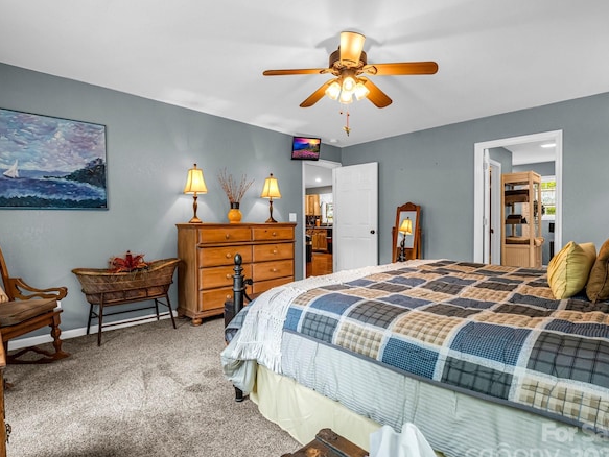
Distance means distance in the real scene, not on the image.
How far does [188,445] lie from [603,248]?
2.30 metres

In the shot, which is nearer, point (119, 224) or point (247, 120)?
point (119, 224)

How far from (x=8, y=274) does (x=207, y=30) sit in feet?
8.64

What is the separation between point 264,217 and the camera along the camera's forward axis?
4.87 meters

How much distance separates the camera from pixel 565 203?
3.65 m

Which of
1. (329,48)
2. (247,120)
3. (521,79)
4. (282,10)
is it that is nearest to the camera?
(282,10)

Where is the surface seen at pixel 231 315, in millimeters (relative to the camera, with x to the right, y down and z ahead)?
(-494, 594, 2256)

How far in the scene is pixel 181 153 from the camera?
3.99 meters

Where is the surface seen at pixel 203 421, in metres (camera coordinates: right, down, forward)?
(-0.56, 1.07, 1.84)

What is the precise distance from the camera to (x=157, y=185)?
12.5 feet

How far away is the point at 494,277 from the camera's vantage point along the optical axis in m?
2.22

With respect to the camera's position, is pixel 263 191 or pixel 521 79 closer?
pixel 521 79

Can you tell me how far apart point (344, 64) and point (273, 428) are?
232cm

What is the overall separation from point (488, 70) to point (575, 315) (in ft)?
8.08

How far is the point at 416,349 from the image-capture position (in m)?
1.19

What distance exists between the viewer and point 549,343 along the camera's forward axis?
3.36 ft

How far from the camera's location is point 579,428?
0.85 m

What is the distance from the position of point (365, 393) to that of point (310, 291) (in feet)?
1.99

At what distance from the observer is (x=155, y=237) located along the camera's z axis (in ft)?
12.5

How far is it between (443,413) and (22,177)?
370 centimetres

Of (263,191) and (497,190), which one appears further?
(497,190)

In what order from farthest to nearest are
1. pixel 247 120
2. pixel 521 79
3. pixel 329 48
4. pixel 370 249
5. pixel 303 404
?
pixel 370 249
pixel 247 120
pixel 521 79
pixel 329 48
pixel 303 404

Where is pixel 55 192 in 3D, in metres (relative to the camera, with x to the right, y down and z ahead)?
(-2.32, -0.34, 3.18)
